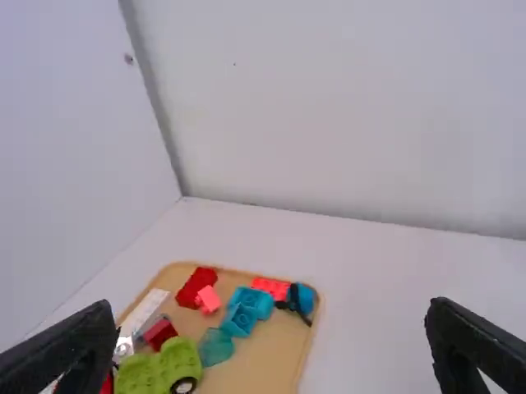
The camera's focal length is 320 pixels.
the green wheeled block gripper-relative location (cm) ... left: 13; down: 26; forward: 17
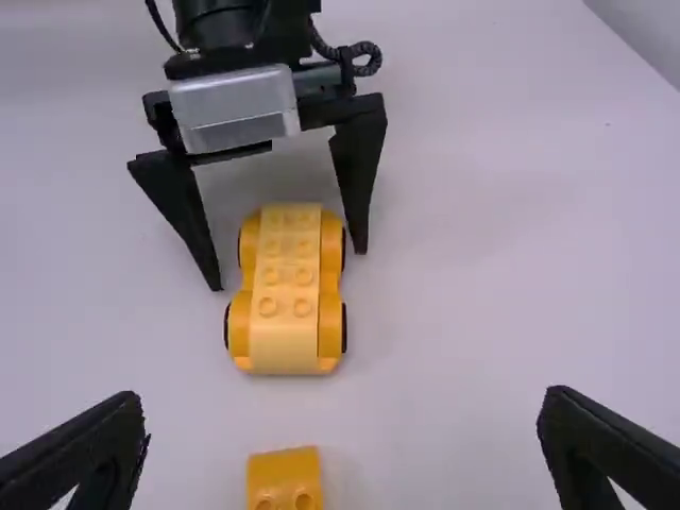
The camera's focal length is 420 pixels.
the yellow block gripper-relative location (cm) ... left: 3; down: 9; forward: 5
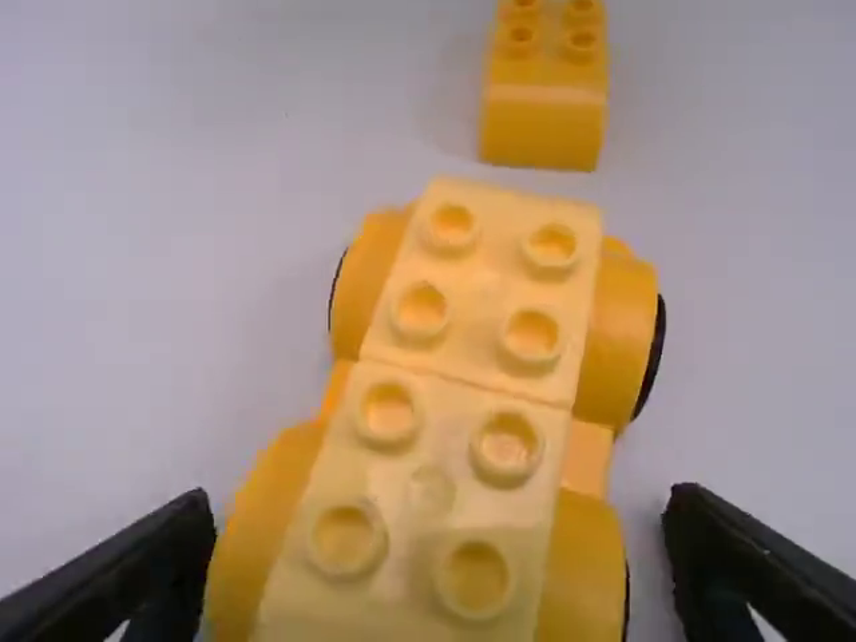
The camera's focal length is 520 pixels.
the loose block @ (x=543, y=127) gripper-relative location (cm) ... right: 3; up: 6; forward: 8
